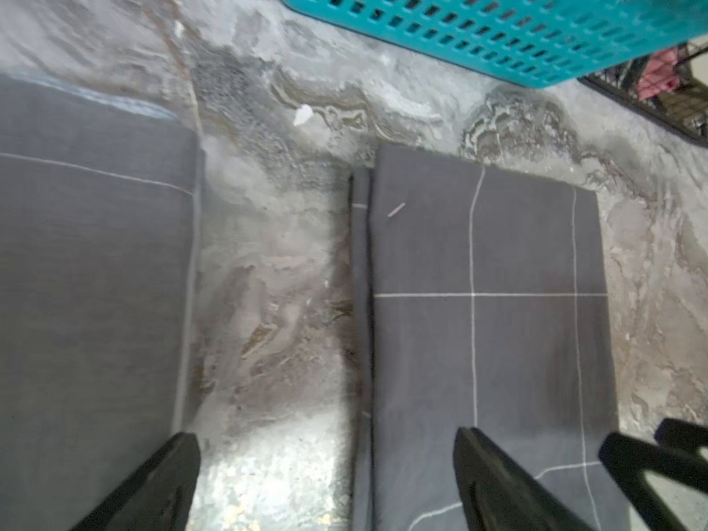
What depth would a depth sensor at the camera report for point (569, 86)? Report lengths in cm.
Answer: 23.6
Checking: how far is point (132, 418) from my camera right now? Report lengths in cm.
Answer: 8.7
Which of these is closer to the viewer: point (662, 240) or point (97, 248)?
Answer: point (97, 248)
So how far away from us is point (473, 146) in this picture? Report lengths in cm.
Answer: 19.0
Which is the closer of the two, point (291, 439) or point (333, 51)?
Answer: point (291, 439)
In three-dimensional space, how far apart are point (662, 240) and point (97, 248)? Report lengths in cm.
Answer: 38.7
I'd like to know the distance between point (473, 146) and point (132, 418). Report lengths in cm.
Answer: 20.8
